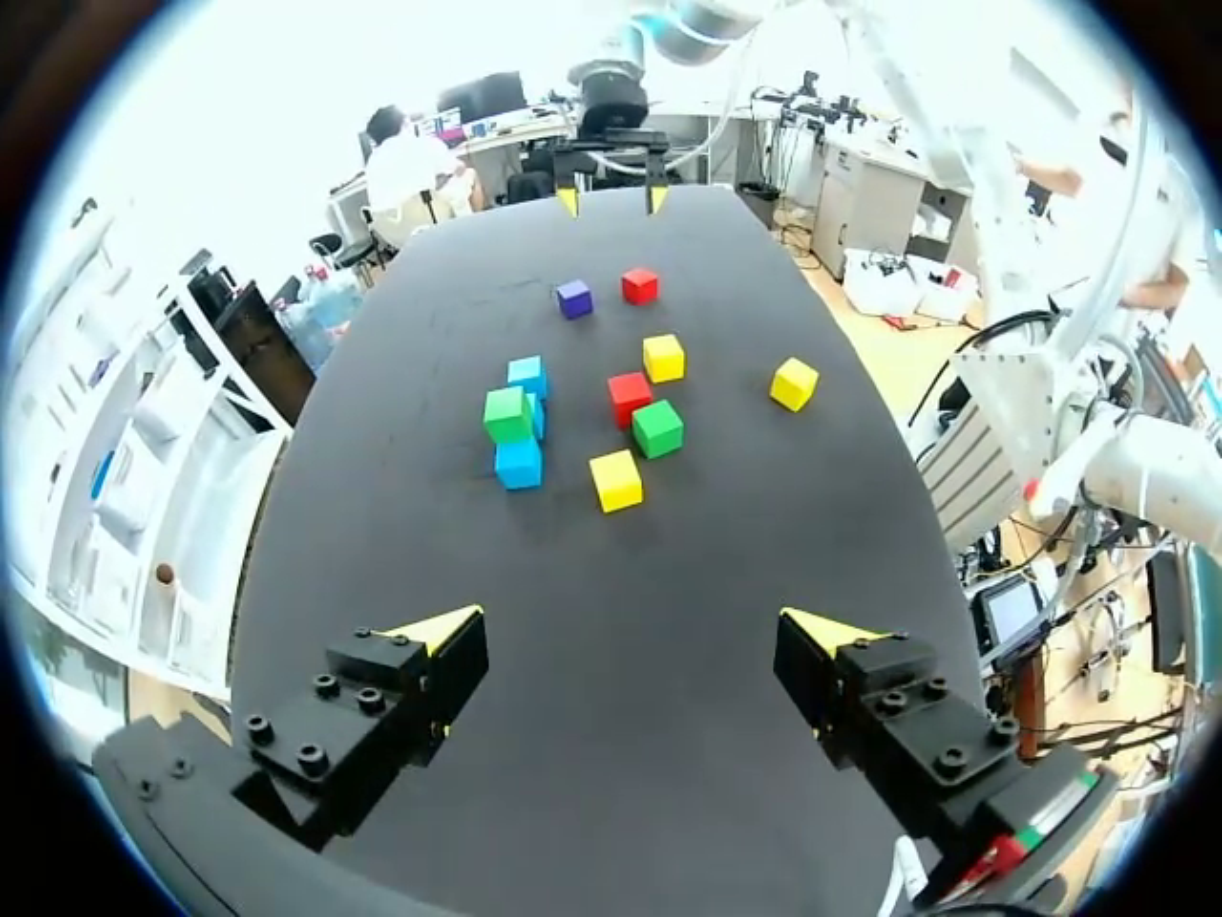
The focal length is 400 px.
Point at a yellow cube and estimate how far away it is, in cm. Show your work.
Position in the image: (617, 482)
Opposite edges: (609, 453), (625, 506)
Apparent size = √((625 - 609)² + (506 - 453)²) = 55 px
True size ≈ 4.0 cm
Depth = focal length · true size / apparent size = 400 · 4.0 / 55 = 29.1 cm
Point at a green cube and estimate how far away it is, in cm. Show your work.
Position in the image: (655, 421)
Opposite edges: (648, 405), (668, 452)
Apparent size = √((668 - 648)² + (452 - 405)²) = 51 px
True size ≈ 4.1 cm
Depth = focal length · true size / apparent size = 400 · 4.1 / 51 = 32.2 cm
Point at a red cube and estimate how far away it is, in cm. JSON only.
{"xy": [631, 390], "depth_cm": 32.8}
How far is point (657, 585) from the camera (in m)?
0.27
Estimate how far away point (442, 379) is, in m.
0.40
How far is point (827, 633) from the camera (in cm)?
8.3
